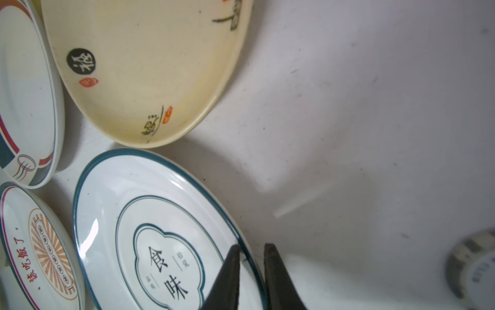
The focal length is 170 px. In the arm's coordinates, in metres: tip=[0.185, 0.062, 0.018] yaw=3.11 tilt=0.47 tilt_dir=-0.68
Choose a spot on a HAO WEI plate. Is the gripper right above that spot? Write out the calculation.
HAO WEI plate: at (157, 234)
Going straight down, the gripper lands at: (248, 253)
Gap right in the picture: about -0.076 m
Gap up in the picture: about -0.011 m (measured in the arm's xy plane; from this camera angle, the point appears above the landing spot)
Picture right, in the arm's axes = (cos(yaw), sin(yaw)) = (cos(3.11), sin(3.11)) = (-1.000, 0.032)
Picture up, in the arm's axes = (-sin(yaw), cos(yaw)) = (-0.032, -1.000)
Move = gap right * picture right + gap up * picture up = -0.076 * (-1.000, 0.032) + (-0.011) * (-0.032, -1.000) = (0.076, 0.009) m
New position = tip + move = (0.185, 0.062) + (0.076, 0.009) = (0.261, 0.071) m
Length of the move = sqrt(0.076^2 + 0.009^2) = 0.077 m
Lined up (within 0.02 m)? 0.077 >= 0.02, so no
